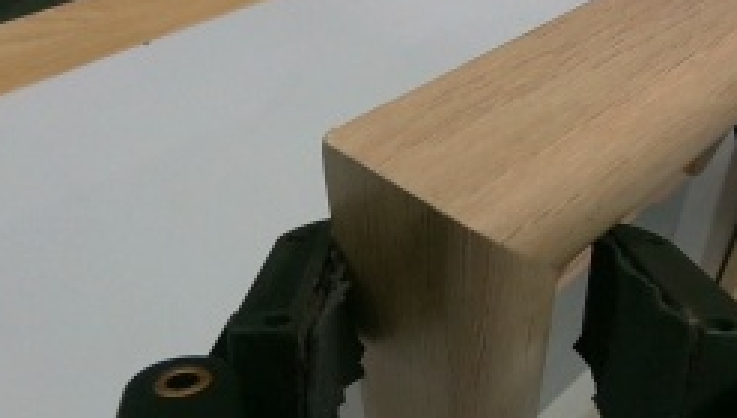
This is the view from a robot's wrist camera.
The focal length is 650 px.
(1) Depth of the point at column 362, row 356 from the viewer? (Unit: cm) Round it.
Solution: 10
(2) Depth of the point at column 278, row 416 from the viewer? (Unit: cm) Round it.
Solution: 7
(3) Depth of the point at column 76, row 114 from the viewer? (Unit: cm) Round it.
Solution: 28
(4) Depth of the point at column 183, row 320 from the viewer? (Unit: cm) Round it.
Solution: 20
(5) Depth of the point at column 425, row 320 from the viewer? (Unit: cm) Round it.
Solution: 9
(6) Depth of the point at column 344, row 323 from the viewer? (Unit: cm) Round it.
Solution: 9
